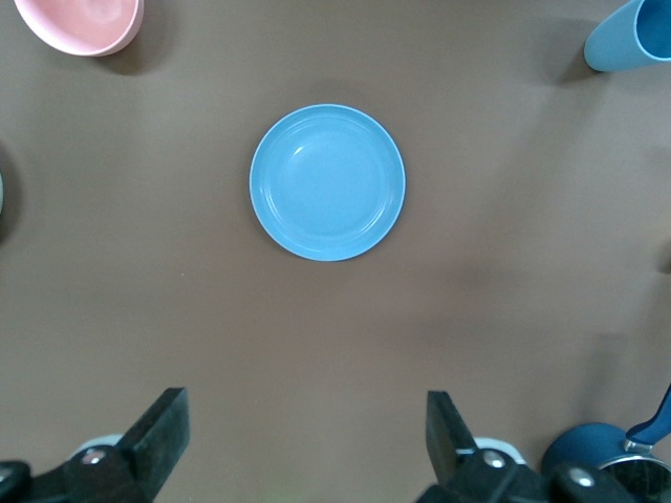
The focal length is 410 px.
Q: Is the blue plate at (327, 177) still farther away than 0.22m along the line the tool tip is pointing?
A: Yep.
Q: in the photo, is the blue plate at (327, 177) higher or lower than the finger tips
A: Higher.
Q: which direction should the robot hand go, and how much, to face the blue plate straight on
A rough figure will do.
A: 0.00m right, then 0.12m up.
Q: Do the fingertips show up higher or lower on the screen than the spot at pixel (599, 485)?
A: Higher.
